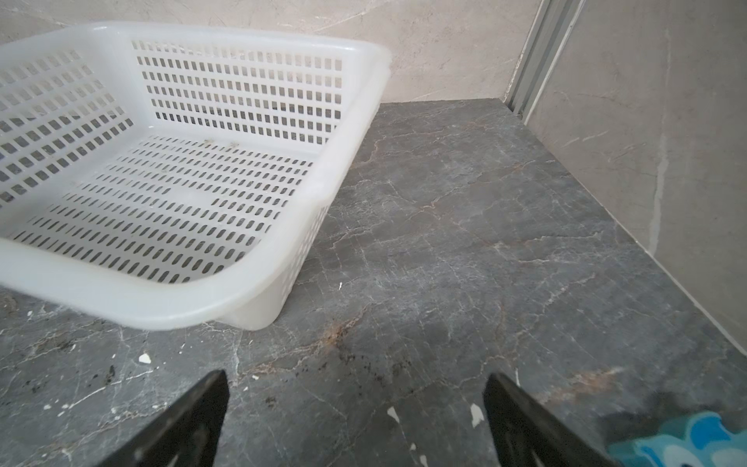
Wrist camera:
Report the distance the white perforated basket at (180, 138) lies ahead of the fingertips along the gripper's heading.
A: 27.4 cm
B: 57.2 cm
A
Tell me if the white perforated basket is further right than the fingers.
A: Yes
B: No
B
